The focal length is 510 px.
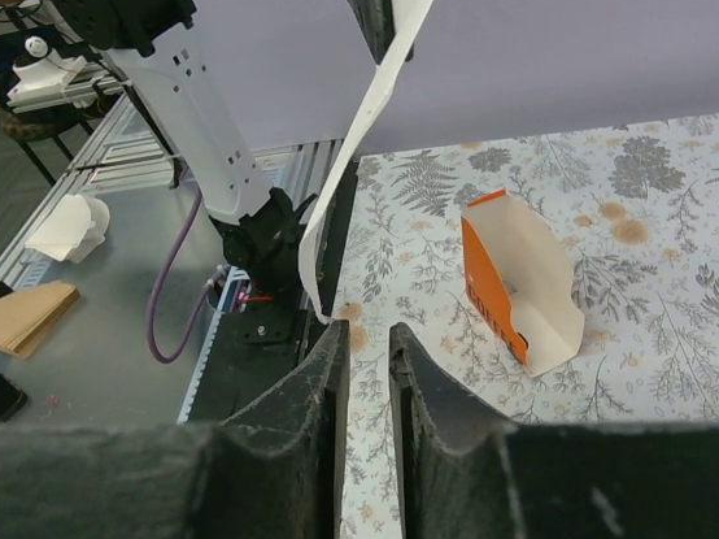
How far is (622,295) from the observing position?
54.1 centimetres

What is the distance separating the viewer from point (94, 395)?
628 millimetres

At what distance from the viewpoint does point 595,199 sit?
642 millimetres

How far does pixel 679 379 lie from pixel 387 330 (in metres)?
0.30

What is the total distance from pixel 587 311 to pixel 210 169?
1.365ft

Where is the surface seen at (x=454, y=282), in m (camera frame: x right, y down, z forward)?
(0.115, 0.016, 0.609)

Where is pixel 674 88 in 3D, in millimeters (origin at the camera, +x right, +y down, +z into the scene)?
(473, -271, 743)

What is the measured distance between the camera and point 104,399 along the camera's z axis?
0.62 meters

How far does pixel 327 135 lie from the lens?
873 mm

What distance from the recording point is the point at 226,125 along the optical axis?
487mm

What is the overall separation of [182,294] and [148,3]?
405 mm

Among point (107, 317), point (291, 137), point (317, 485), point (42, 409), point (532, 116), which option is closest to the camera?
point (317, 485)

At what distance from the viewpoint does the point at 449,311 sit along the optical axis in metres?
0.58

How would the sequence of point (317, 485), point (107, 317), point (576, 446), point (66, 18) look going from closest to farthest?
point (576, 446) < point (317, 485) < point (66, 18) < point (107, 317)

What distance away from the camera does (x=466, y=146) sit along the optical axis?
2.555 ft

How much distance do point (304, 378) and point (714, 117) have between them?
80.8 centimetres

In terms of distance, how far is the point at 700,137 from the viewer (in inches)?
26.34

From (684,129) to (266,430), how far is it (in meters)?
0.80

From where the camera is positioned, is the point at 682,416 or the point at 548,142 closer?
the point at 682,416

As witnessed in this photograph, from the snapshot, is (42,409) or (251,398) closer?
(251,398)

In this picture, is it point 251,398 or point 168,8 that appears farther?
point 251,398

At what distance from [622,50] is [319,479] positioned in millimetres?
818

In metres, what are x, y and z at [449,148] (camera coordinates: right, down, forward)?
(0.140, -0.187, 0.784)
